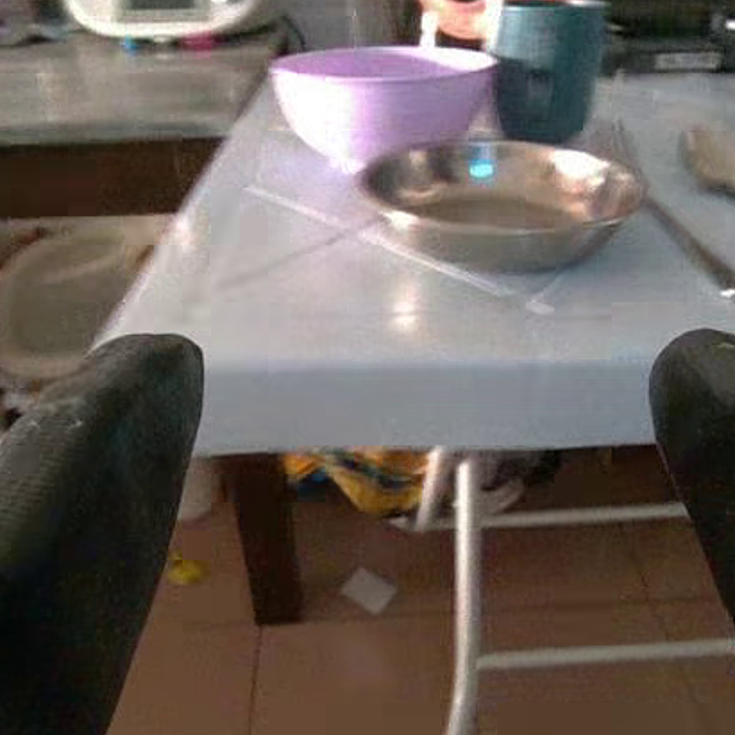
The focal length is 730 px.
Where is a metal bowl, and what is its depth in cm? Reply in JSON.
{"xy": [483, 204], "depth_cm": 40.0}
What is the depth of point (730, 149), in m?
0.452
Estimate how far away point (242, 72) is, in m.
0.805
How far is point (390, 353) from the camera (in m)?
0.281
